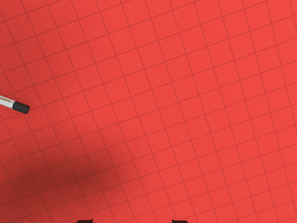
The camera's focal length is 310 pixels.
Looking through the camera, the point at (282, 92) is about 283 mm away.
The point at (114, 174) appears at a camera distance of 293 mm.
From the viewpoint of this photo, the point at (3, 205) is 293 mm away.
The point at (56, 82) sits 268 mm from the camera.
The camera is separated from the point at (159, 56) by 268 mm.
